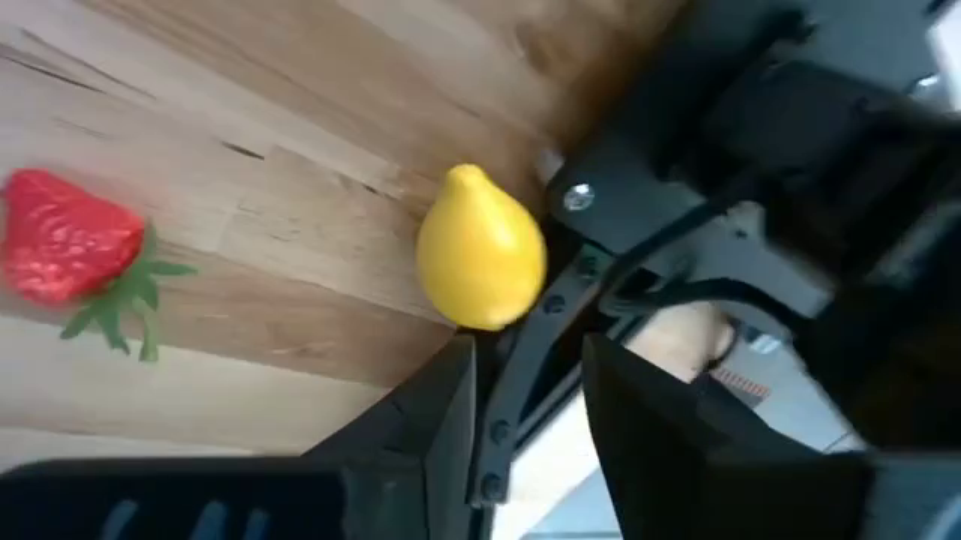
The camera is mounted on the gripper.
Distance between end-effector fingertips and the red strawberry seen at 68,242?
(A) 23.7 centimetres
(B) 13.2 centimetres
(B) 13.2 centimetres
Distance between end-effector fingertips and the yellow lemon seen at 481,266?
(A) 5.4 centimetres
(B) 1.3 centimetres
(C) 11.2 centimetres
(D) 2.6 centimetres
(A) 5.4 centimetres
